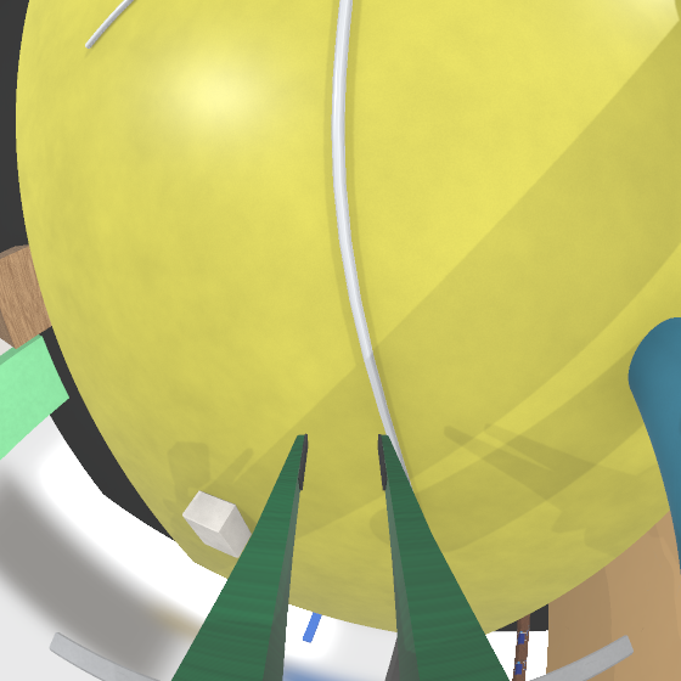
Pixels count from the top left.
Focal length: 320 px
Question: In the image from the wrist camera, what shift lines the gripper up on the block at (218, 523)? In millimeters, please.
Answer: left: 131 and down: 211

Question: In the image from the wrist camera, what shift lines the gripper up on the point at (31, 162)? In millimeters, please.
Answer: left: 299 and up: 170

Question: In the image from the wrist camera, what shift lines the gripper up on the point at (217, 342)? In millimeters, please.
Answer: left: 81 and up: 3

